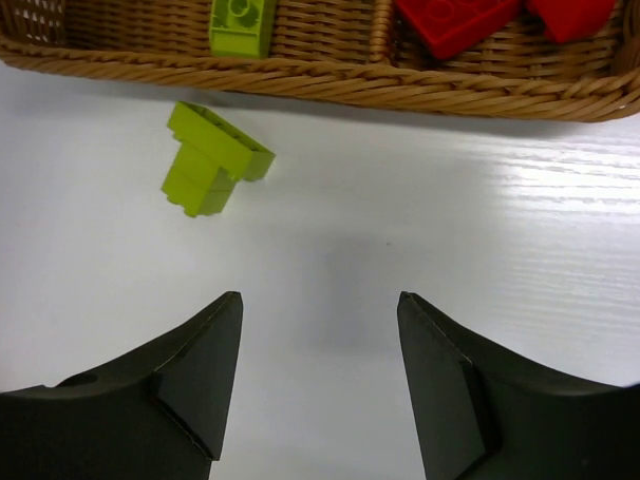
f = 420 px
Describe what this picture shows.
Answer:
Two dark gripper fingers reach over a white surface with joined green toy bricks on it, next to a woven basket holding green and red bricks.
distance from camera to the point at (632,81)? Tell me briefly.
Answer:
About 15.7cm.
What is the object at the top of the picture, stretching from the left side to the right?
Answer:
A wicker basket
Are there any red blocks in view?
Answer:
Yes, there are red blocks in view.
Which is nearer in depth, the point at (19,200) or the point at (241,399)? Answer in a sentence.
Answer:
The point at (241,399) is nearer the lens.
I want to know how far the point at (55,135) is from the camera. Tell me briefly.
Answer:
About 33.9cm.
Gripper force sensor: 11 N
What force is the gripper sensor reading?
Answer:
The gripper force sensor reads 11 N.
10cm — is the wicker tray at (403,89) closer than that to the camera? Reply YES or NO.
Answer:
NO
